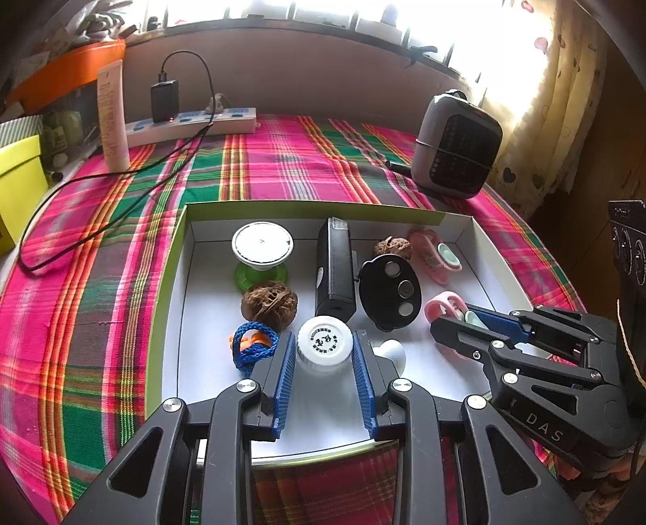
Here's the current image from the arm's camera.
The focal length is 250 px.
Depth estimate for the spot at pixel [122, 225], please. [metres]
0.163
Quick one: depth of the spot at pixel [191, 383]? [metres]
0.105
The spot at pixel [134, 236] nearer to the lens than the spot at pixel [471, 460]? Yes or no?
no
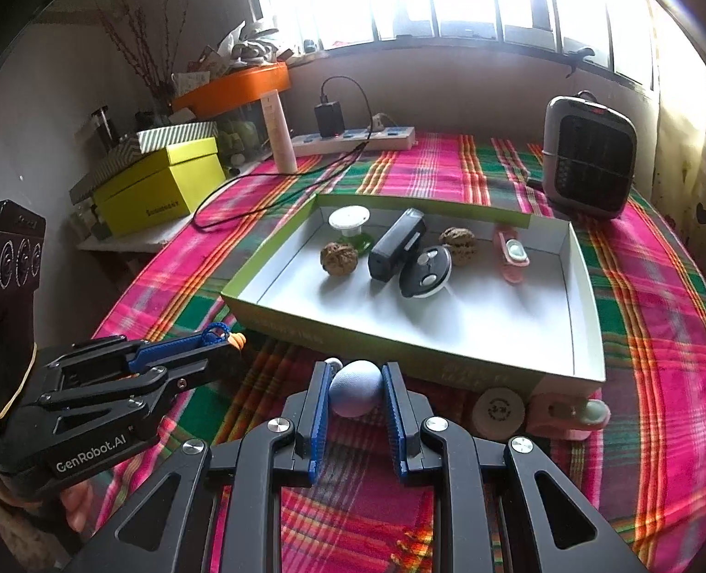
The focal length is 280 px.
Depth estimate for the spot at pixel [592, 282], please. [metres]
0.177
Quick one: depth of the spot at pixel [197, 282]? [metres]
0.266
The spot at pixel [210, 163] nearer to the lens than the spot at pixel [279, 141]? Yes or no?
no
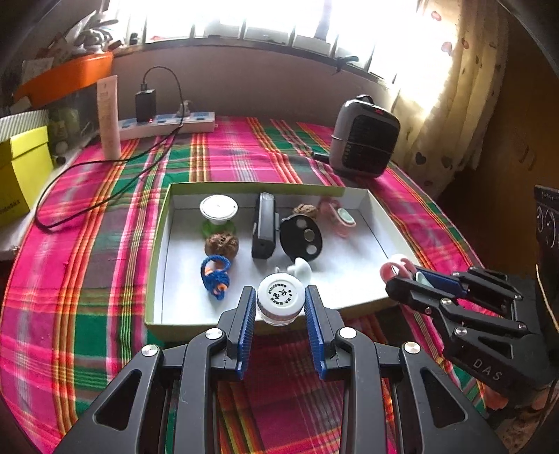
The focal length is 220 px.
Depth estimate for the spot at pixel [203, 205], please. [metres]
0.185
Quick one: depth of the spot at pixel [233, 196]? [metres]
0.225
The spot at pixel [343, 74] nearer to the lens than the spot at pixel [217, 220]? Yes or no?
no
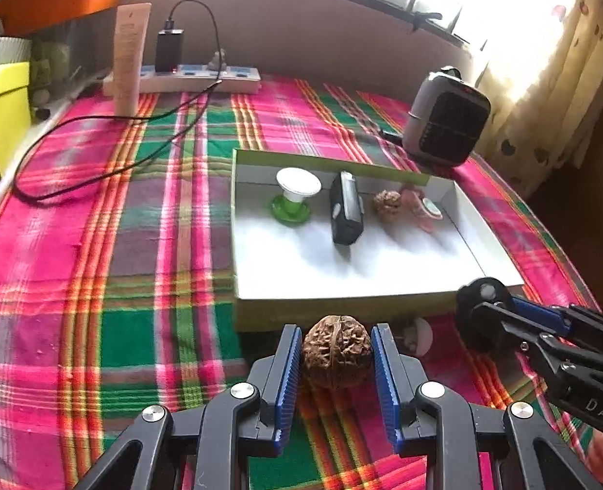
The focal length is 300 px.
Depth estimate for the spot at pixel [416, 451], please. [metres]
0.060
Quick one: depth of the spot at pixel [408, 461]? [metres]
0.132
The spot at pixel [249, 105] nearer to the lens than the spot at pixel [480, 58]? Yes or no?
yes
